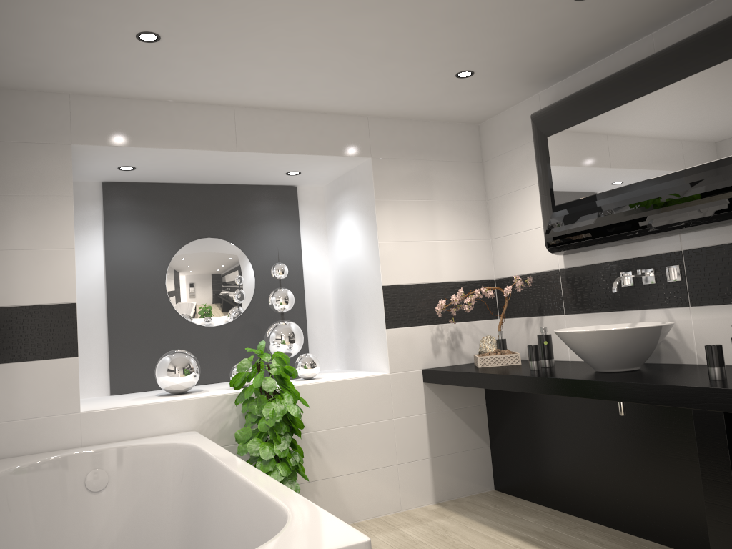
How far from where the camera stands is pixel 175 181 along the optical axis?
14.3 ft

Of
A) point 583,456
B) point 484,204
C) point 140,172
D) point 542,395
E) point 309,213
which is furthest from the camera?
point 309,213

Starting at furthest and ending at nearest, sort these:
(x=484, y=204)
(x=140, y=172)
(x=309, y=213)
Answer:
(x=309, y=213), (x=484, y=204), (x=140, y=172)

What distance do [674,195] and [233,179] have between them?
2.80m

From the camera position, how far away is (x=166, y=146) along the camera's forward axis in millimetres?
3583

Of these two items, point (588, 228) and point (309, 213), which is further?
point (309, 213)

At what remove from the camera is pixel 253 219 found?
4.60m

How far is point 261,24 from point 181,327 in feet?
7.38

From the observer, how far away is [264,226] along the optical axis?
4627mm

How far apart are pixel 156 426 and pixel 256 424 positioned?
0.55 meters

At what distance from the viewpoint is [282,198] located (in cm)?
472

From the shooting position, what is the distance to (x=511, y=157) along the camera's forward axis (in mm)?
4264

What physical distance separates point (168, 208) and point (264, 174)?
0.70 meters

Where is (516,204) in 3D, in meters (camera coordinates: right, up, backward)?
(1.00, 0.33, -4.23)

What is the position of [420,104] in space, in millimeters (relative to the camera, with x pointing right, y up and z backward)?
(348, 953, -4034)

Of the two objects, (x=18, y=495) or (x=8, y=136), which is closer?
(x=18, y=495)

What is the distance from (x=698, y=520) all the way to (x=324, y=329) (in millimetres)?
2698

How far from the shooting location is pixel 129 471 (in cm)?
311

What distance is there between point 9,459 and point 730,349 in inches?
134

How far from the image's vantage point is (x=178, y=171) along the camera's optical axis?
4088 millimetres

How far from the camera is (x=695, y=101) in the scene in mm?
2748

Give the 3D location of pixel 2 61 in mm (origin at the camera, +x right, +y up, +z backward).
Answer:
(-1696, 899, -2957)

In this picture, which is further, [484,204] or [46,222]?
[484,204]
